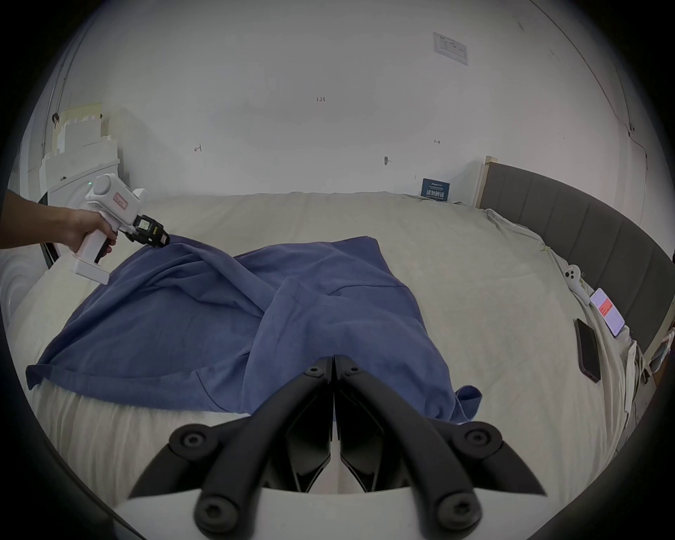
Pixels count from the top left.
(1) Please compute the straight-line distance between point (267, 169) and the blue shirt near (233, 315). Answer in cm. Return JSON.
Solution: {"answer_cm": 86.6}
(2) Distance between point (351, 285) and point (239, 378) please
Answer in cm. Return JSON.
Solution: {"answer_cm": 16.5}
(3) Work out how far the blue shirt near (233, 315) is from the camera's viewpoint. Answer in cm. Return JSON.
Solution: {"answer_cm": 20.9}
(4) Which has more distance from the camera: point (267, 169) or point (351, 285)? Return JSON.
Solution: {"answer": "point (267, 169)"}
(5) Distance of point (310, 101) from camera < 30 cm? Return JSON.
Solution: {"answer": false}
(6) In three-dimensional space, how far apart are point (174, 177) and point (482, 384)? Answer in cm. Return JSON.
Solution: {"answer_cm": 139.2}
